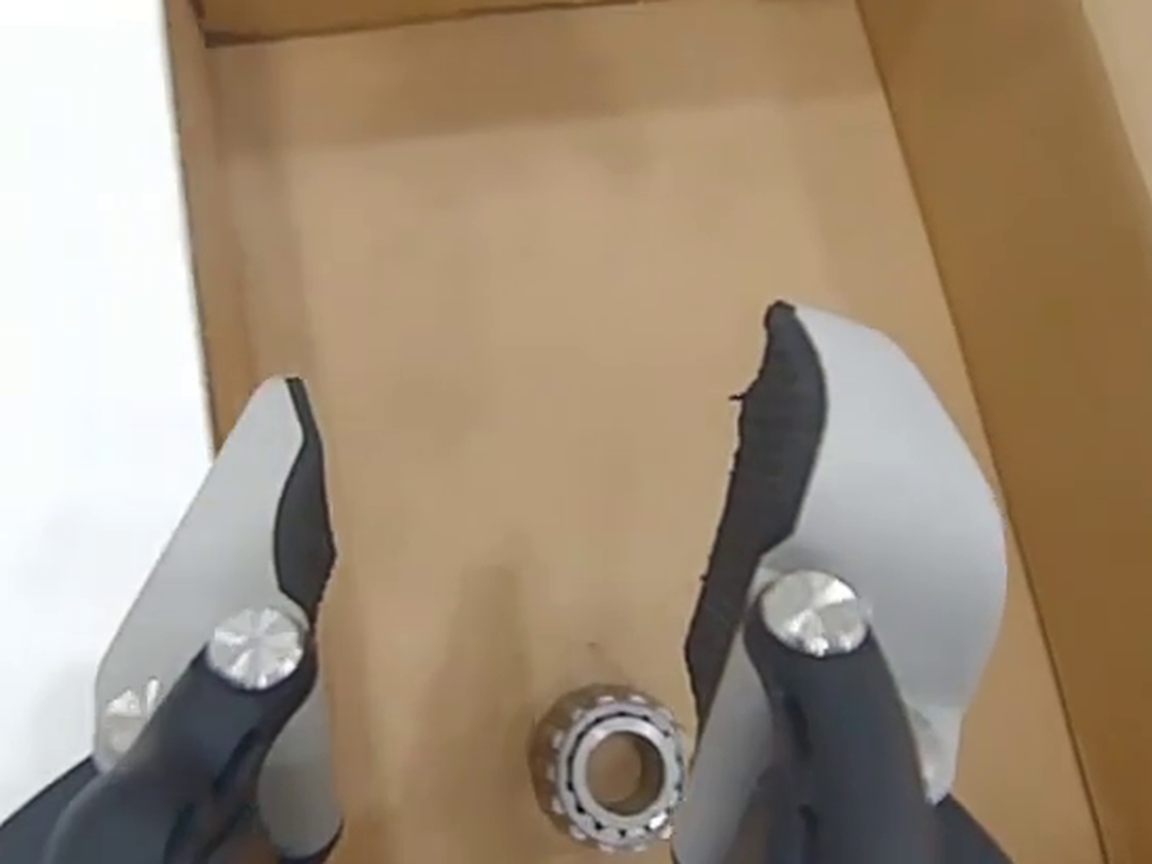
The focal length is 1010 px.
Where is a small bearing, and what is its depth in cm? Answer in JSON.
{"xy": [605, 751], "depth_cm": 24.1}
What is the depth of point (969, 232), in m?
0.274
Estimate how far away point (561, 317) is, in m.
0.271
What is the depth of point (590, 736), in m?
0.229
